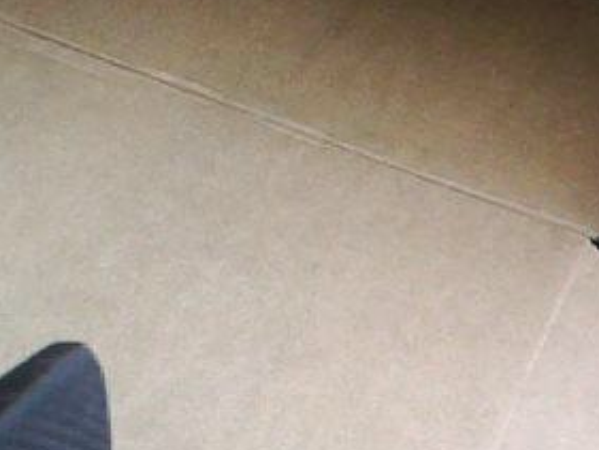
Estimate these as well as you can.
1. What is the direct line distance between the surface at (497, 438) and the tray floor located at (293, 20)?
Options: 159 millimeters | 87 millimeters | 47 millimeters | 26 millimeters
159 millimeters
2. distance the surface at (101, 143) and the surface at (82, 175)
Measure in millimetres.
12 millimeters
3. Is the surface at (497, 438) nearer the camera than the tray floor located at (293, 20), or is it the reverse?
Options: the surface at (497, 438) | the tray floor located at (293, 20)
the surface at (497, 438)
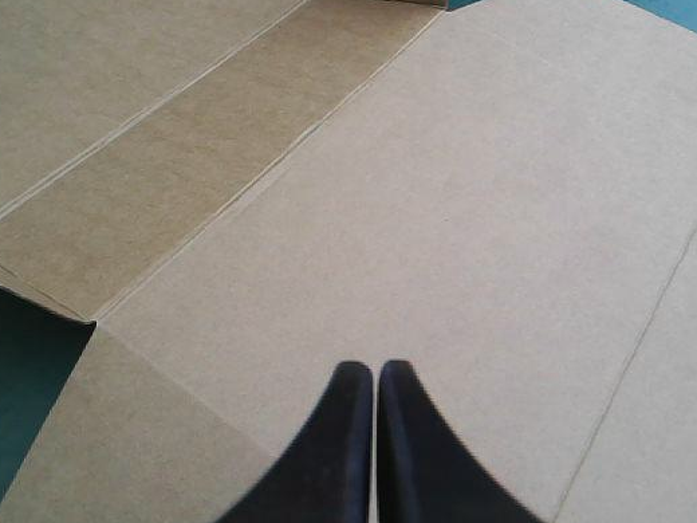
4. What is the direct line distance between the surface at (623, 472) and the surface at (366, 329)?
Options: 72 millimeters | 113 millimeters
113 millimeters
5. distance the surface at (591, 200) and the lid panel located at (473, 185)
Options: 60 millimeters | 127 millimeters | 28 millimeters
60 millimeters
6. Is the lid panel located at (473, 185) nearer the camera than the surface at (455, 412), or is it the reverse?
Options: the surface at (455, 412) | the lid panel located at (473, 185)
the surface at (455, 412)
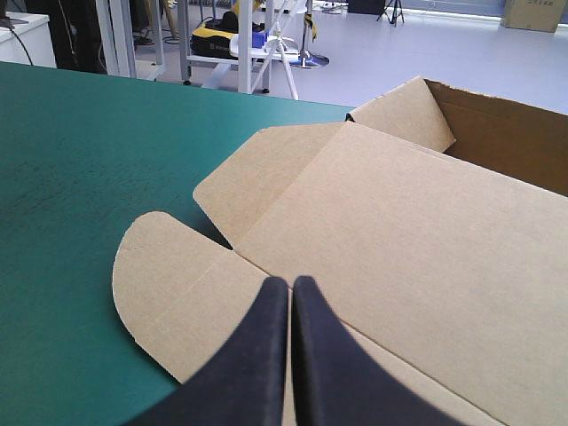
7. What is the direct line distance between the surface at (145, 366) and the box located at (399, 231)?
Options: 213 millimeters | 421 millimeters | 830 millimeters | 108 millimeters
213 millimeters
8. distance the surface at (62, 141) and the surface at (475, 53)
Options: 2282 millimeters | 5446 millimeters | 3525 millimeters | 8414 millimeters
3525 millimeters
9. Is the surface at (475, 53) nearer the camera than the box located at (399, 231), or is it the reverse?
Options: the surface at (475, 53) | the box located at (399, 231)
the box located at (399, 231)
